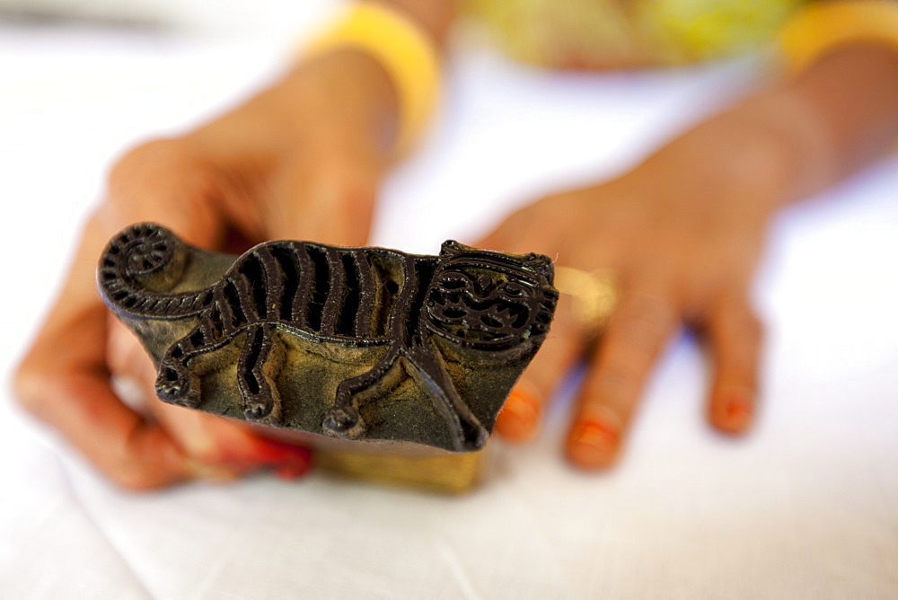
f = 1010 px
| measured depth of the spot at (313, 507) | 28.8 centimetres |
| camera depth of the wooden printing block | 22.2 centimetres |
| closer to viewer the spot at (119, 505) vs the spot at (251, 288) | the spot at (251, 288) |
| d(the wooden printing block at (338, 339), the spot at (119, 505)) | 11.1 centimetres |
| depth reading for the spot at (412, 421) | 22.1 centimetres |
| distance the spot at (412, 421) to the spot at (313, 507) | 8.1 centimetres |
